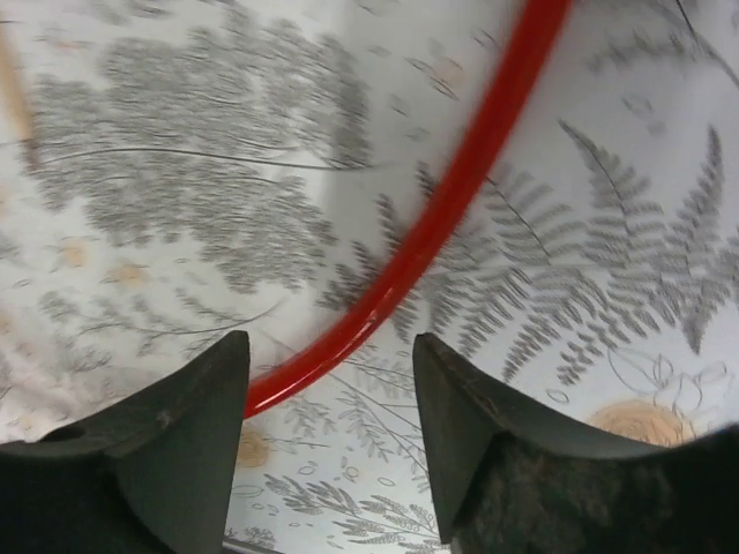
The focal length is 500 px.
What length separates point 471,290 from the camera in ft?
0.633

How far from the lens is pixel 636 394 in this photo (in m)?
0.197

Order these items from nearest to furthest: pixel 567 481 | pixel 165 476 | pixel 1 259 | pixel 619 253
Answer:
pixel 567 481 → pixel 165 476 → pixel 619 253 → pixel 1 259

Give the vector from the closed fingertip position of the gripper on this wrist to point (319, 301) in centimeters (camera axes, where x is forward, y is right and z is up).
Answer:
(5.8, -0.9, 1.0)

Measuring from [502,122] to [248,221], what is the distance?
10.1cm

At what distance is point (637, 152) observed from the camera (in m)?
0.165

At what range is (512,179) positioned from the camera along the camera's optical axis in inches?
6.88

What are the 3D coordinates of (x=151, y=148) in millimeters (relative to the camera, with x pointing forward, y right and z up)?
(194, -87, 52)

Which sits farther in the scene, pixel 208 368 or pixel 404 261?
pixel 404 261

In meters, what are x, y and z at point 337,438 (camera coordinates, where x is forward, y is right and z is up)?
(0.232, -0.015, -0.075)

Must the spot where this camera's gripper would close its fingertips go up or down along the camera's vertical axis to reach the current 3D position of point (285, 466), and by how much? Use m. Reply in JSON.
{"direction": "down", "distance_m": 0.075}

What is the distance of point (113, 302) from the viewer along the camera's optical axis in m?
0.227

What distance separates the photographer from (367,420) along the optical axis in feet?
0.739

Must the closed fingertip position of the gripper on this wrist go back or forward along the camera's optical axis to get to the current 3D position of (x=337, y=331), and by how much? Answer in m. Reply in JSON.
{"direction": "forward", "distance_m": 0.060}

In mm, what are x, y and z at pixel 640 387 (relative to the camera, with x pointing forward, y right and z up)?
(196, 103, -42)

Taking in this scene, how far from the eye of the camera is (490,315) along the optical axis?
19.6 centimetres

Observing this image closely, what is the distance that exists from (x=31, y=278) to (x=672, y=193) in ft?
0.889

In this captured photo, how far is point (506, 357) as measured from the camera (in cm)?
20.1

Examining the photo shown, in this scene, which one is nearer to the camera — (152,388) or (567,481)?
(567,481)

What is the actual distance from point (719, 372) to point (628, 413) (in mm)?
34

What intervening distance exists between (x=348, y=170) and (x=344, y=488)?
0.156 metres

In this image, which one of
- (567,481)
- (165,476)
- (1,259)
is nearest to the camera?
(567,481)

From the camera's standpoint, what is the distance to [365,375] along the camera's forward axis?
217 mm

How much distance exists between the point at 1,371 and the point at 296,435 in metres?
0.171

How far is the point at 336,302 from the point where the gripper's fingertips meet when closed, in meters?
0.058

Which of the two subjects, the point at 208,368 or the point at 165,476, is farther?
the point at 208,368

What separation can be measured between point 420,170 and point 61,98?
0.147 metres
